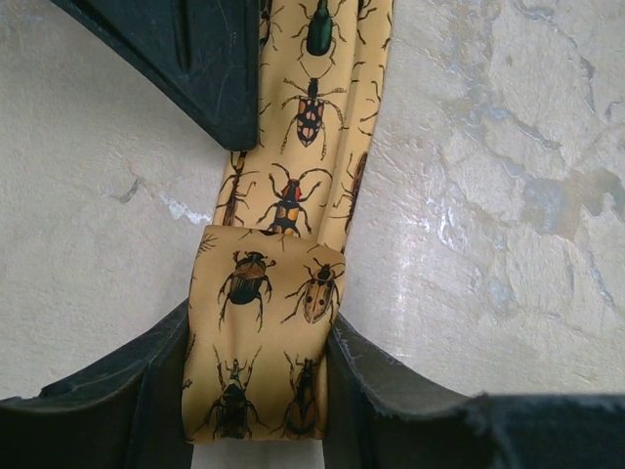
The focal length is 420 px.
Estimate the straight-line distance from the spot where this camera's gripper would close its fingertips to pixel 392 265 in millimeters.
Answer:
55

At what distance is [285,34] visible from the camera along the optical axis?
0.542ft

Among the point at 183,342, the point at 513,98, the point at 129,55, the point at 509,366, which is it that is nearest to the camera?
the point at 183,342

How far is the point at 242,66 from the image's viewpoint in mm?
134

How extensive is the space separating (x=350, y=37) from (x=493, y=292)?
0.116 m

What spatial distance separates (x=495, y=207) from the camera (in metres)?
0.179

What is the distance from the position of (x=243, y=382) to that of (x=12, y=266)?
0.347 feet

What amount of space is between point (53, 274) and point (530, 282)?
186 mm

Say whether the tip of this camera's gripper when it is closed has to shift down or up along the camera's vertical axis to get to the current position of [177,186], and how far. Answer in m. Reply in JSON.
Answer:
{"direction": "up", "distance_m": 0.044}

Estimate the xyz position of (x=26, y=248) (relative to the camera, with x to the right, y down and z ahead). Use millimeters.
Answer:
(-107, 5, 150)

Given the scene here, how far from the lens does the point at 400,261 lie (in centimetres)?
16.9

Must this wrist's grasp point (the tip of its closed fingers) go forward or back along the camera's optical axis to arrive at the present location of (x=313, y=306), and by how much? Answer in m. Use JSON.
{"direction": "back", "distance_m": 0.032}

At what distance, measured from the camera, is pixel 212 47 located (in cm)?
12.8

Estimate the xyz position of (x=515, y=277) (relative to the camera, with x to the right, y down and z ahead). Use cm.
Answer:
(8.1, 1.7, 17.4)

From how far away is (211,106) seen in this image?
5.49 inches

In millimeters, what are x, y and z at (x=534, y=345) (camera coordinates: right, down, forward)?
(86, 43, 170)

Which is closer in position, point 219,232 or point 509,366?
point 219,232

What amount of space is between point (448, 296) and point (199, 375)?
0.103m

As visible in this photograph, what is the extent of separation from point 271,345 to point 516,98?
0.155 m

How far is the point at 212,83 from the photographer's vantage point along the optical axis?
0.443ft

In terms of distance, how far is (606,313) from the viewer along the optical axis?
0.177 meters

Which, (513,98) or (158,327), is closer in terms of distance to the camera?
(158,327)

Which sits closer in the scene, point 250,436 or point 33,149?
point 250,436

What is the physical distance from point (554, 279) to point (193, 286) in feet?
0.469

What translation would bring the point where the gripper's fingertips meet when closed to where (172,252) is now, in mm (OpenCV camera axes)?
(-35, -18, 10)

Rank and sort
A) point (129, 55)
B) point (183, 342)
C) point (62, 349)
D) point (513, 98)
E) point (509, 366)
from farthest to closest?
point (513, 98) > point (509, 366) > point (62, 349) > point (129, 55) > point (183, 342)

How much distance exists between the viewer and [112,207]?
6.19 inches
